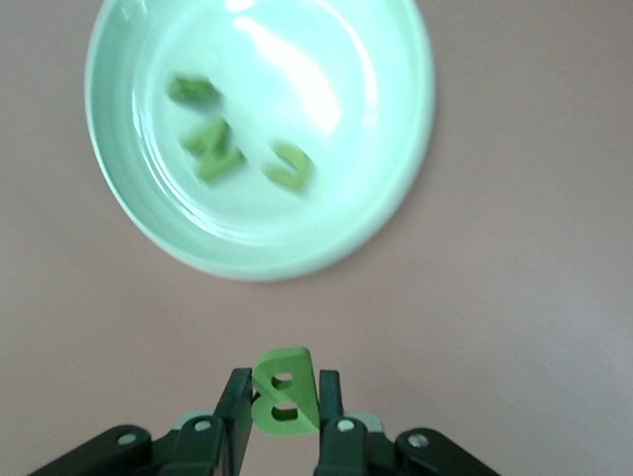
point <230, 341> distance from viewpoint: 28.3 cm.
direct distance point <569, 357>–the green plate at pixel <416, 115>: 16.6 cm.
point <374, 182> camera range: 23.8 cm.
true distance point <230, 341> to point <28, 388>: 17.7 cm.
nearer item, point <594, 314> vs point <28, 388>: Point <594, 314>.
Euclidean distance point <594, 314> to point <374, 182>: 14.7 cm.
